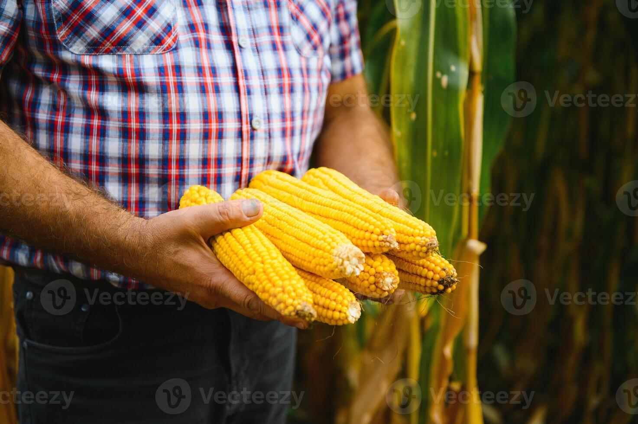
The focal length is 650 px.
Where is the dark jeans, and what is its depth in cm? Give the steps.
Position in the image: (144, 358)
Opposite edges: (20, 338), (291, 379)
Size in pixels = sqrt((291 - 20)^2 + (379 - 338)^2) = 274 px
Actual size ≈ 36.0 cm
Distance = focal length * actual size / size in pixels = 650 * 36.0 / 274 = 85.4 cm
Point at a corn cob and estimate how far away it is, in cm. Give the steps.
Position in the image: (330, 210)
Opposite edges: (257, 175), (396, 243)
Size in pixels = sqrt((396 - 257)^2 + (243 - 175)^2) = 155 px
Actual size ≈ 17.5 cm
Distance = focal length * actual size / size in pixels = 650 * 17.5 / 155 = 73.4 cm
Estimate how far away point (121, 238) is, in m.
0.732
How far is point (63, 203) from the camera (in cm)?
73.3
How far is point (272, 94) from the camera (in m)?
0.859
